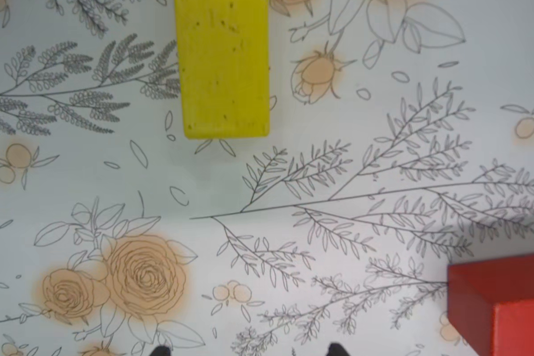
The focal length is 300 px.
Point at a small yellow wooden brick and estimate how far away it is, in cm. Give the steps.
Position in the image: (221, 29)
Endpoints: (176, 31), (268, 29)
Apparent size = √((268 - 176)² + (31 - 29)²) = 92 px
Real size ≈ 2.9 cm
Distance = focal length · real size / apparent size = 300 · 2.9 / 92 = 9.5 cm
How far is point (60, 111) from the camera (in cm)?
13.2
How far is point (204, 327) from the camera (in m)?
0.154
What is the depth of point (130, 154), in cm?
13.5
